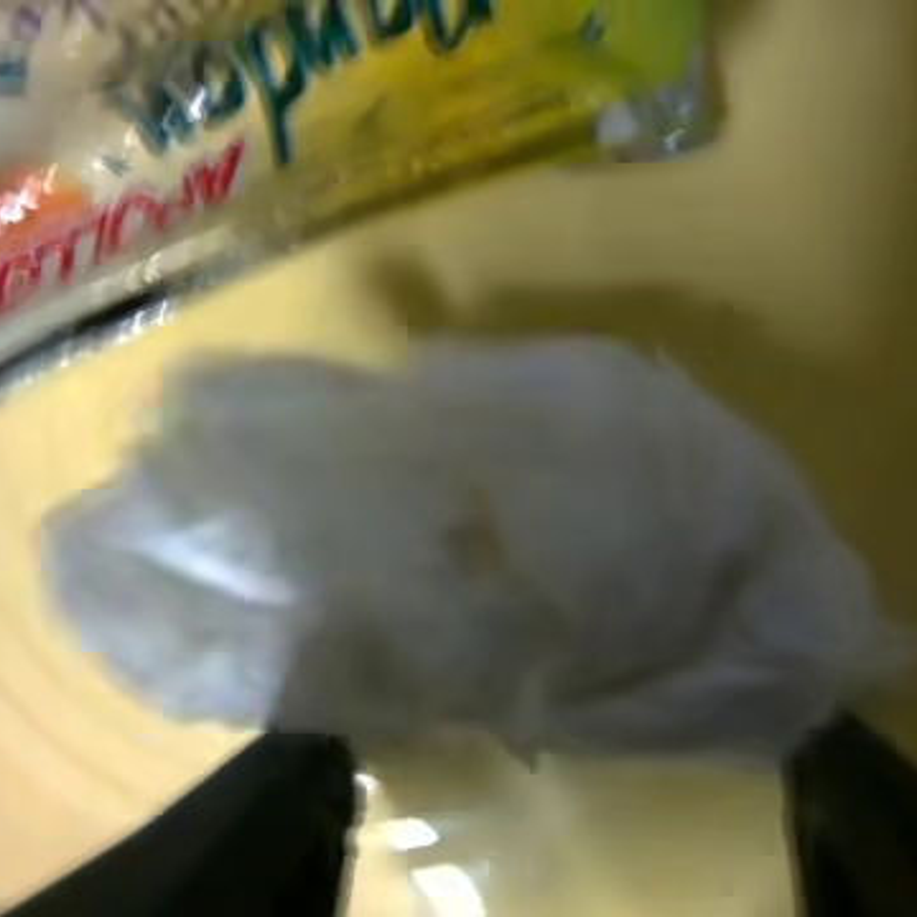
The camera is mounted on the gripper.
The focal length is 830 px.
1. I'm about to grab the white crumpled scrap. How wide is it?
about 4.1 cm
2. What's the real length of the white crumpled scrap, longest dimension?
about 9.2 cm
